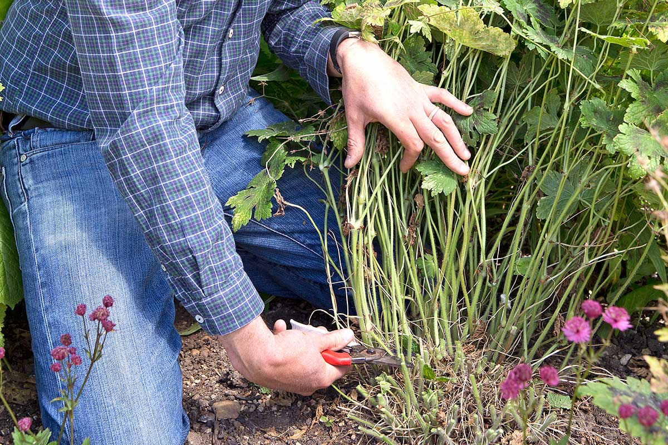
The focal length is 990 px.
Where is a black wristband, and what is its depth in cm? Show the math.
Pixel: (338, 40)
Endpoints: (332, 65), (345, 29)
Size in pixels = √((345 - 332)² + (65 - 29)²) = 38 px
Physical size ≈ 5.7 cm
Depth = focal length · physical size / size in pixels = 990 · 5.7 / 38 = 148.5 cm
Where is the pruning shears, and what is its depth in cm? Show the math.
Pixel: (353, 351)
Endpoints: (290, 325), (411, 366)
Size in pixels = √((411 - 290)² + (366 - 325)²) = 128 px
Physical size ≈ 17.0 cm
Depth = focal length · physical size / size in pixels = 990 · 17.0 / 128 = 131.5 cm
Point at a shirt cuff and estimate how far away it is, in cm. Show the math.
Pixel: (227, 307)
Endpoints: (195, 319), (259, 295)
Size in pixels = √((259 - 195)² + (319 - 295)²) = 68 px
Physical size ≈ 8.7 cm
Depth = focal length · physical size / size in pixels = 990 · 8.7 / 68 = 126.7 cm
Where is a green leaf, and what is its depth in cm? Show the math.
Pixel: (468, 29)
Endpoints: (417, 6), (514, 49)
Size in pixels = √((514 - 417)² + (49 - 6)²) = 106 px
Physical size ≈ 13.5 cm
Depth = focal length · physical size / size in pixels = 990 · 13.5 / 106 = 126.1 cm
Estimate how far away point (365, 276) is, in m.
1.38
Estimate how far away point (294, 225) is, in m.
1.52
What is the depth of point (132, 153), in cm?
121.7
